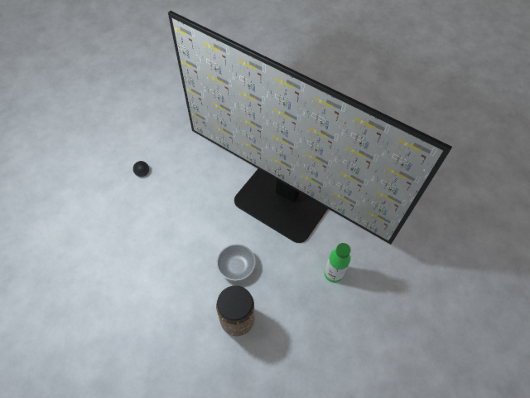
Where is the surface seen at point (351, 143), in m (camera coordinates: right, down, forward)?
(0.160, -0.102, 0.807)

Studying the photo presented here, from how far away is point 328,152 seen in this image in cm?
86.7

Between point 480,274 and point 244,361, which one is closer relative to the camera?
point 244,361

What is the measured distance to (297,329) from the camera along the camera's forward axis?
977mm

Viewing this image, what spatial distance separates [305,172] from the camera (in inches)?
38.33

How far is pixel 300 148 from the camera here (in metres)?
0.914

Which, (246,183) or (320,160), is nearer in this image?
(320,160)

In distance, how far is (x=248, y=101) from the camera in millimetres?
900

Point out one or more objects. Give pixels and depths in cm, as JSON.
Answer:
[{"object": "ball", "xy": [141, 168], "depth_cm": 114.5}, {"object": "bowl", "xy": [235, 262], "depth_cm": 105.2}]

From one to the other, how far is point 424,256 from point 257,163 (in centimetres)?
47.0

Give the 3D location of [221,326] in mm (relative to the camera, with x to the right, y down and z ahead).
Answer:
(-97, 283, 969)

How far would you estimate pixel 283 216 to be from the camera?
43.72 inches

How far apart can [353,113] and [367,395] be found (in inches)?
23.03

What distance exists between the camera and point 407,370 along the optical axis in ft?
3.073

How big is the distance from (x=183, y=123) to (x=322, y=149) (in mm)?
548

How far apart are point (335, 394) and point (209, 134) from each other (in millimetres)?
667

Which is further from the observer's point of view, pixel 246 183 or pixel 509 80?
pixel 509 80

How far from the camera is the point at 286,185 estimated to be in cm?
108.4
